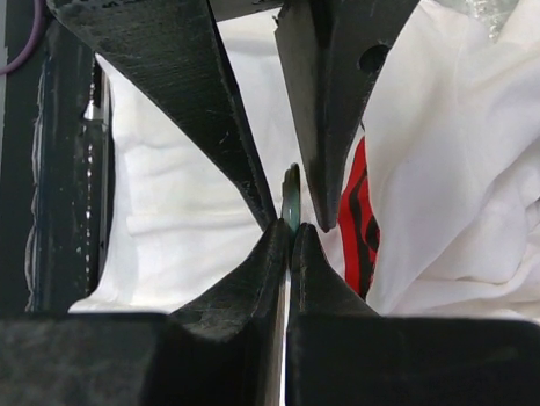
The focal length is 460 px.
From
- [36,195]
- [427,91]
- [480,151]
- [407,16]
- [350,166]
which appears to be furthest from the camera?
[36,195]

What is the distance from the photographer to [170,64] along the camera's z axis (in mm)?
86

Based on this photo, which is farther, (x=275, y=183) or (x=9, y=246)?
(x=9, y=246)

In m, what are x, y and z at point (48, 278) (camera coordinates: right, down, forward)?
(-0.201, 0.068, 0.435)

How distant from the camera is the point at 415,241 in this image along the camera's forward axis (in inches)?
8.35

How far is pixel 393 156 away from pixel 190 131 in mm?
143

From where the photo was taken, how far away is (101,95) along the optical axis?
44.5cm

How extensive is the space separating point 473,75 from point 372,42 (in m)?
0.15

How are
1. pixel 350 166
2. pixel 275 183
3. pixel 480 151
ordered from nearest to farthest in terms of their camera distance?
pixel 480 151 → pixel 350 166 → pixel 275 183

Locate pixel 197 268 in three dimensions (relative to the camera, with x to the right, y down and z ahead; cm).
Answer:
(-5.6, 5.0, 36.4)

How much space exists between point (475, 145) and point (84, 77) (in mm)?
381

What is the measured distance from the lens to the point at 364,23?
0.294ft

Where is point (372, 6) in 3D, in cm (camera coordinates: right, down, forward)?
(2.0, -3.8, 8.4)

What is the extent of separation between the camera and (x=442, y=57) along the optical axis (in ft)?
0.79

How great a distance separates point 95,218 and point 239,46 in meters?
0.20

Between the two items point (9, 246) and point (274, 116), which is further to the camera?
point (9, 246)

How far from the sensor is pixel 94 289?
0.42 meters

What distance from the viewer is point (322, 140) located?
12.7 centimetres

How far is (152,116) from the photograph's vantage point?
405mm

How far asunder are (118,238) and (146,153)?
0.08 m

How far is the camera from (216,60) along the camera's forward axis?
0.294 feet

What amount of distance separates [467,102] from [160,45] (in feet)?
0.59

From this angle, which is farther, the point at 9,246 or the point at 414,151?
the point at 9,246
